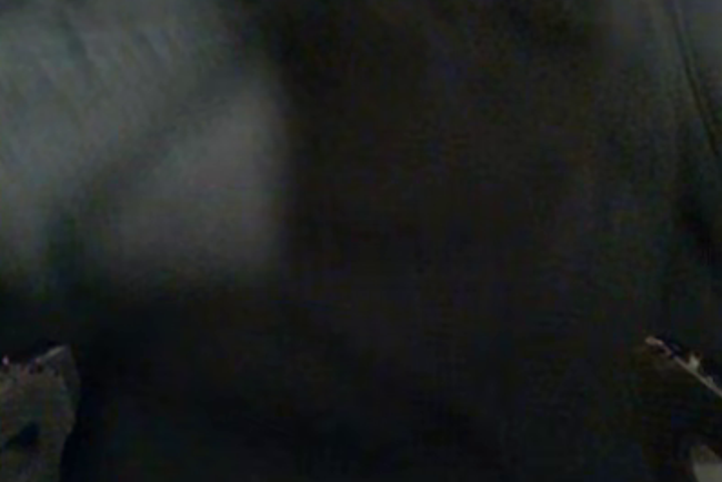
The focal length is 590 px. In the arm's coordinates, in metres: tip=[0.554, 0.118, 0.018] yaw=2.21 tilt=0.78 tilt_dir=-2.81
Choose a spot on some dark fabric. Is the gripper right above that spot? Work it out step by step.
Dark fabric: pixel (175, 128)
Where the gripper would land: (314, 363)
Offset right in the picture ≈ -0.031 m
Offset up in the picture ≈ 0.047 m
Picture right, in the arm's axes = (cos(yaw), sin(yaw)) = (cos(2.21), sin(2.21)) = (-0.597, 0.803)
Picture up, in the arm's axes = (-sin(yaw), cos(yaw)) = (-0.803, -0.597)
Move = offset right × picture right + offset up × picture up = -0.031 × (-0.597, 0.803) + 0.047 × (-0.803, -0.597) = (-0.019, -0.053) m
Goal = tip + move = (0.554, 0.118) + (-0.019, -0.053) = (0.535, 0.065) m
Distance to move = √((-0.019)² + (-0.053)²) = 0.056 m
Lined up (within 0.02 m)? 0.056 ≥ 0.02, so no
